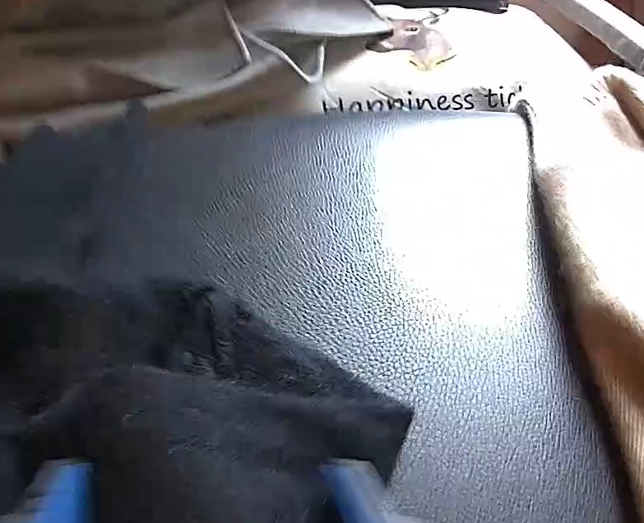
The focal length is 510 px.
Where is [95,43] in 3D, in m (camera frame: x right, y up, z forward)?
(-0.263, 0.285, 0.551)

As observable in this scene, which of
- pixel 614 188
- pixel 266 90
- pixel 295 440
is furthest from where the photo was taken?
pixel 266 90

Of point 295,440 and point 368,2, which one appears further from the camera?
point 368,2

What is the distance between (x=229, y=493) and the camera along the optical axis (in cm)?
10.8

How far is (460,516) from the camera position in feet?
0.41

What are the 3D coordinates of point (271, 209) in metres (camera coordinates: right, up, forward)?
(-0.022, 0.023, 0.223)

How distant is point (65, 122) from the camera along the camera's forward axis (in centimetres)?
48.0

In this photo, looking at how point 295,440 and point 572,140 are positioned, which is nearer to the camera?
point 295,440

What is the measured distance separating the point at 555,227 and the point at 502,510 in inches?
5.05

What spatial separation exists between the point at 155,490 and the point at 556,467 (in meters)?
0.12

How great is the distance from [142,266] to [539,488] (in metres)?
0.17

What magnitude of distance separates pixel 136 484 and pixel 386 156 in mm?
196

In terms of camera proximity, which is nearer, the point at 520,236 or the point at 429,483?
the point at 429,483

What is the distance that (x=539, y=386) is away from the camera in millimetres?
157

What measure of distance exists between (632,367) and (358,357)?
0.322ft

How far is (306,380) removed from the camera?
0.14 meters

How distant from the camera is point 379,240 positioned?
208 mm

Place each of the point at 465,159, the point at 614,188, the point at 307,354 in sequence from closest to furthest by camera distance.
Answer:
1. the point at 307,354
2. the point at 614,188
3. the point at 465,159

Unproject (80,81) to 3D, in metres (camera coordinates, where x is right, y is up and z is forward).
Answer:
(-0.257, 0.212, 0.500)

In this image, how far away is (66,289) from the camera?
0.519ft

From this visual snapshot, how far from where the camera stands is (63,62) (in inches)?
20.49

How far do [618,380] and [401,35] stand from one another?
0.50 metres

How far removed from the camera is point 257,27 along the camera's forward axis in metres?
0.54
